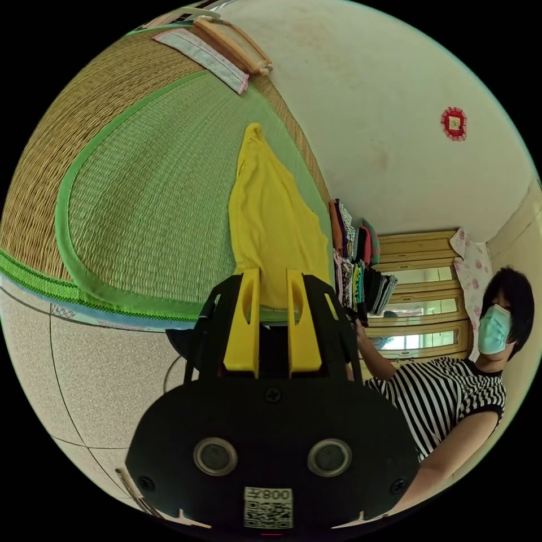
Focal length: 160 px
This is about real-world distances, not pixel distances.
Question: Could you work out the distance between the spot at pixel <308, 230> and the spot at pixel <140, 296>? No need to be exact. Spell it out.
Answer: eighty-six centimetres

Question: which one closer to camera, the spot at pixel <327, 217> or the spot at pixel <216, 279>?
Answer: the spot at pixel <216, 279>

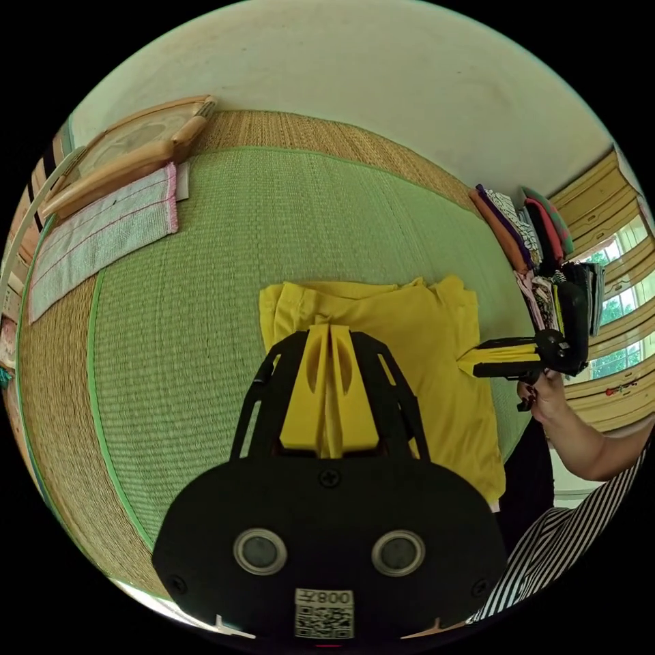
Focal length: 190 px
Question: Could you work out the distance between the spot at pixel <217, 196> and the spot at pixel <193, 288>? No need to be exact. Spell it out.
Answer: twenty-five centimetres

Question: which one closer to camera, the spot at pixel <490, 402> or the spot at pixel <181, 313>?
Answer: the spot at pixel <181, 313>

